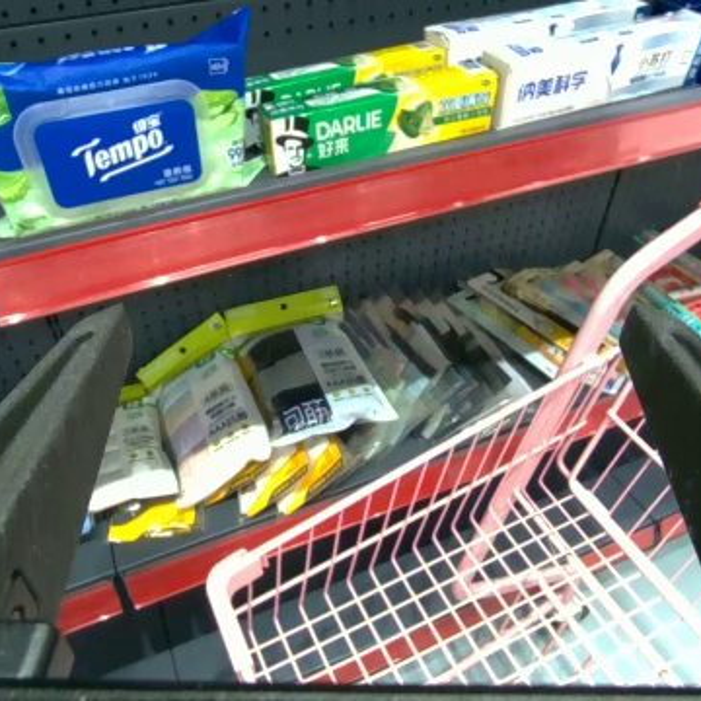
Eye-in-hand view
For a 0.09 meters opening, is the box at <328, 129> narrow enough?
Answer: Yes
